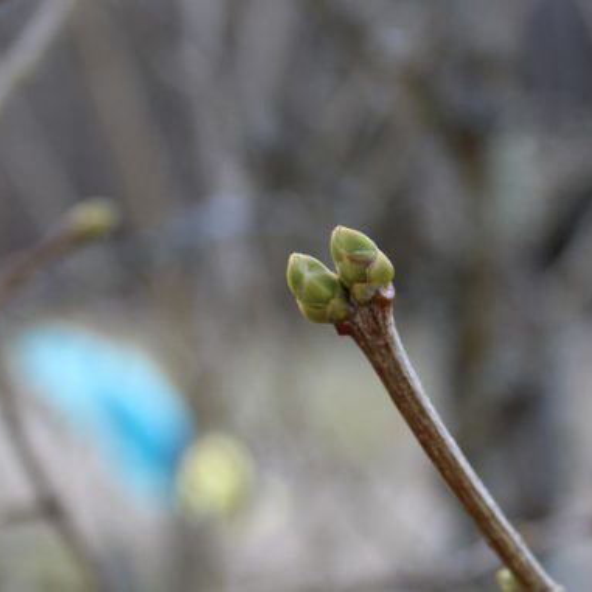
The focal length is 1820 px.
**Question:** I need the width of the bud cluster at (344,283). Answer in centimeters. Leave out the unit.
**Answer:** 1.3

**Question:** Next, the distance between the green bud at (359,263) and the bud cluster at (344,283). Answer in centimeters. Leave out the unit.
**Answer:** 0.4

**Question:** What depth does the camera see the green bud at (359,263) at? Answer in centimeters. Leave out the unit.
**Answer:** 22.9

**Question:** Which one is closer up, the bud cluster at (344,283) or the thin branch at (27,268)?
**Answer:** bud cluster

